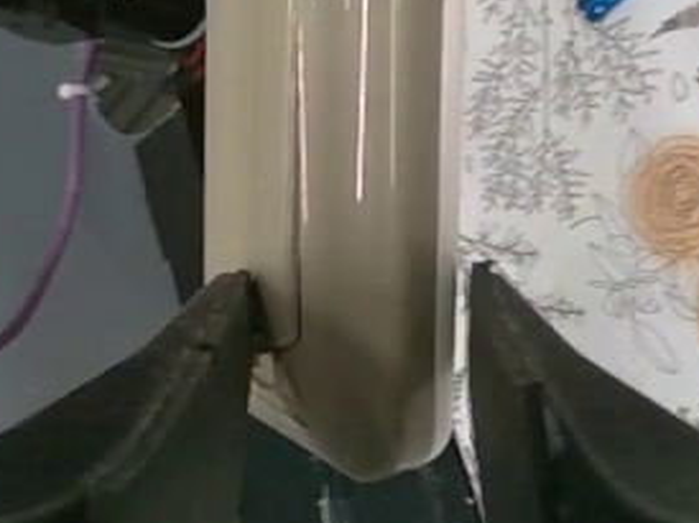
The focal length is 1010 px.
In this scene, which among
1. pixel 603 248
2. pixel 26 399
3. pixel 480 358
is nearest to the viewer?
pixel 480 358

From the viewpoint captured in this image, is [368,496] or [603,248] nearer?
[603,248]

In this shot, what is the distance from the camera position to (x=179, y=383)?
0.328ft

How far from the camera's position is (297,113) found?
0.450 ft

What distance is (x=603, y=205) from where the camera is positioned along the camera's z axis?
336 millimetres

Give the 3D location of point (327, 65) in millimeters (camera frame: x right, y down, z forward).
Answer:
(-3, -26, 133)

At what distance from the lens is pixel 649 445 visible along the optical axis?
8.5 cm

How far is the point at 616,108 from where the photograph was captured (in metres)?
0.33

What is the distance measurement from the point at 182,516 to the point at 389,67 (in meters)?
0.07

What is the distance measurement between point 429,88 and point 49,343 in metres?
0.45

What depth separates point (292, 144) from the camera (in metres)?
0.14

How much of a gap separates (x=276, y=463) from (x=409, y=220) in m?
0.31

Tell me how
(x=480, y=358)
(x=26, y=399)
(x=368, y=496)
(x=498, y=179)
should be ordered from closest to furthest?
(x=480, y=358), (x=498, y=179), (x=368, y=496), (x=26, y=399)

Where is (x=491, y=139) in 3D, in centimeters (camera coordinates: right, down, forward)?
(5.2, -4.5, 36.5)

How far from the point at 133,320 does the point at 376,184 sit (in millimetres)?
381

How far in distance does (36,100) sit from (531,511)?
20.56 inches

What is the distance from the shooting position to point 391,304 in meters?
0.14

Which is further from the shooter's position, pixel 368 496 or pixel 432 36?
pixel 368 496

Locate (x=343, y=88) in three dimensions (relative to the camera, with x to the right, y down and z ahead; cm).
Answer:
(-0.1, -2.3, 13.3)

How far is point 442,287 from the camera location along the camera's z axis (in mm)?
144

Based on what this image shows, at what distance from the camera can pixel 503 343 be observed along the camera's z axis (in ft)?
0.37

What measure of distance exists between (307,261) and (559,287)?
217mm

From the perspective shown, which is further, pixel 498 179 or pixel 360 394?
pixel 498 179
